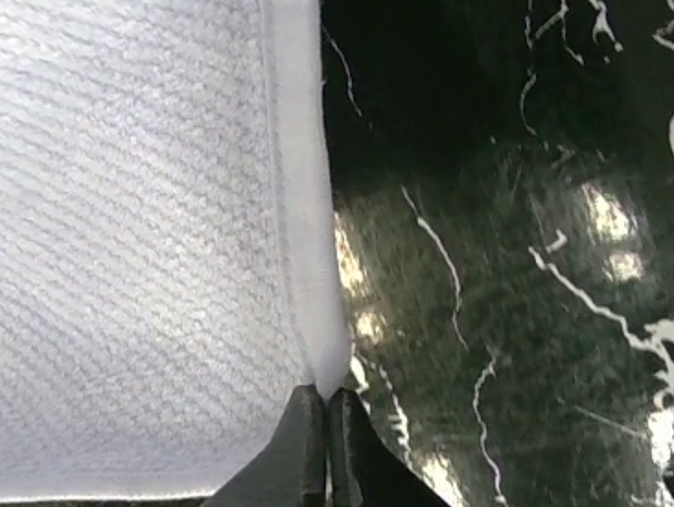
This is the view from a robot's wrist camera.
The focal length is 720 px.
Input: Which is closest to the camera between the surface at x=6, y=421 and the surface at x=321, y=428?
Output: That's the surface at x=321, y=428.
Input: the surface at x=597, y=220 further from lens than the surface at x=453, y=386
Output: no
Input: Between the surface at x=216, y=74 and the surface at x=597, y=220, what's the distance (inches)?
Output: Approximately 4.1 in.
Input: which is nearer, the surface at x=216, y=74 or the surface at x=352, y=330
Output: The surface at x=216, y=74 is closer.
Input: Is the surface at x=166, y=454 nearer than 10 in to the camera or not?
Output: yes
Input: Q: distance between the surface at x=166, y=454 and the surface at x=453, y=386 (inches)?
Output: It's about 3.5 in.
